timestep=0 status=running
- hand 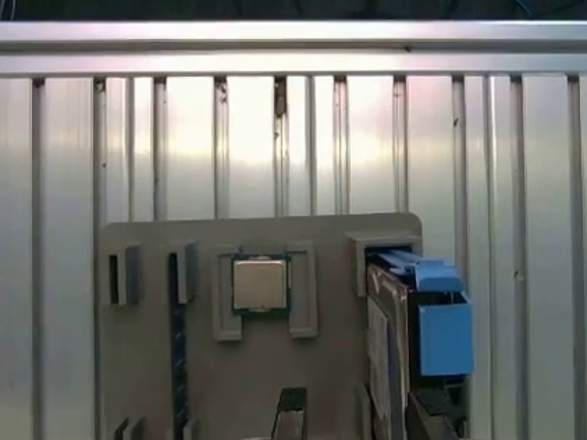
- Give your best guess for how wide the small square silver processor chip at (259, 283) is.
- about 1.3 inches
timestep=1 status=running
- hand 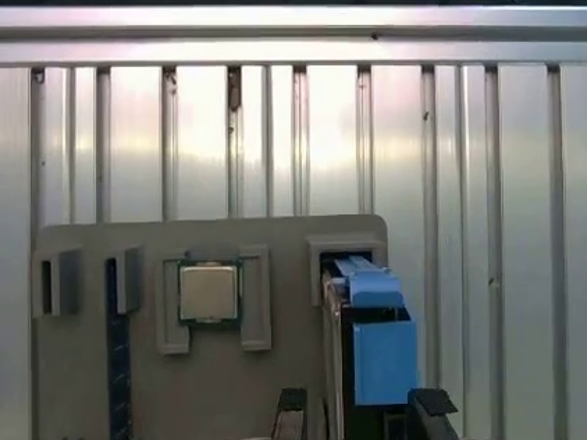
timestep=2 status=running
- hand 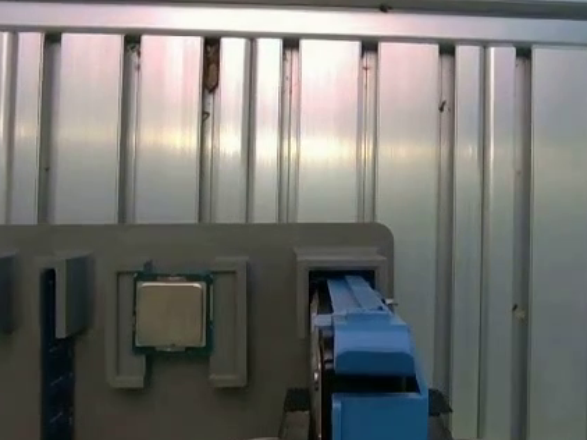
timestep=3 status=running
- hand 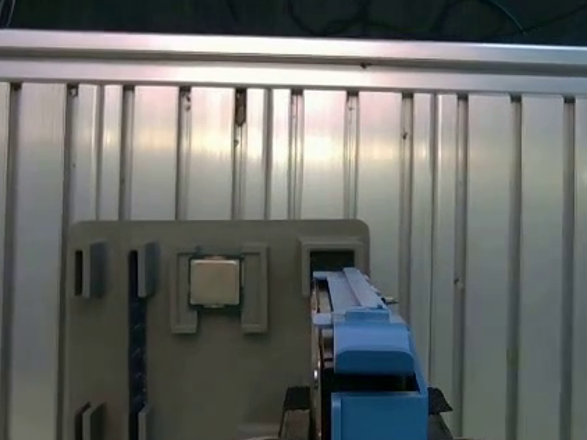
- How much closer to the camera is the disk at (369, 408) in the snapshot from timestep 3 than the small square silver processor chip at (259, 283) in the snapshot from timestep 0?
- 8.7 inches
